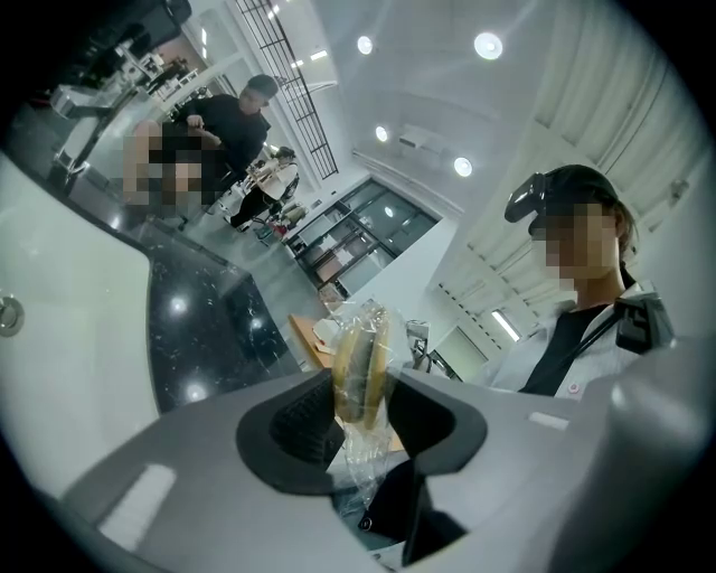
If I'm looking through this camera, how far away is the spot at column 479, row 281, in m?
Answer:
2.57 metres.
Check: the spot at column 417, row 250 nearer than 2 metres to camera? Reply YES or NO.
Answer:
NO.
